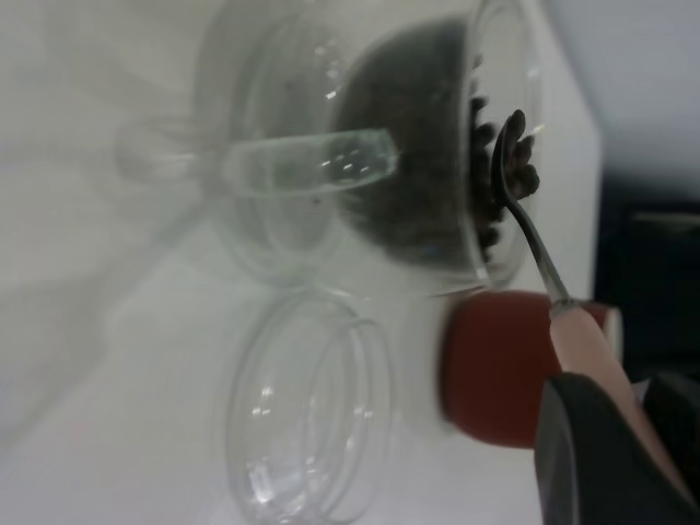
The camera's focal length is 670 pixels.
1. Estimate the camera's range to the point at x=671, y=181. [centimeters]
112.6
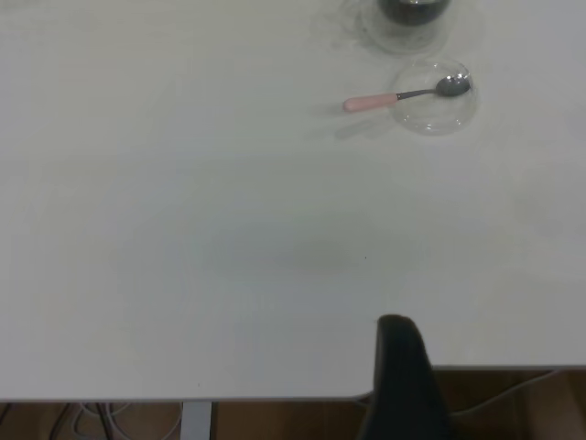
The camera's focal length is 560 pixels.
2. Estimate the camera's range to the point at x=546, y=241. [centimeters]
50.1
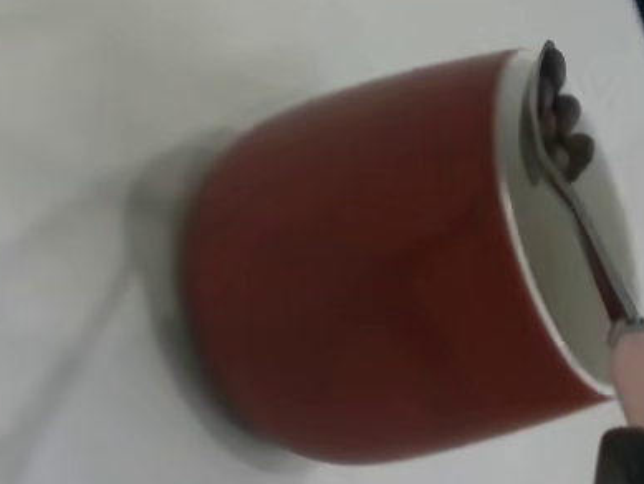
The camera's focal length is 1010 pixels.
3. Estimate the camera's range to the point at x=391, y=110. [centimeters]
22.0
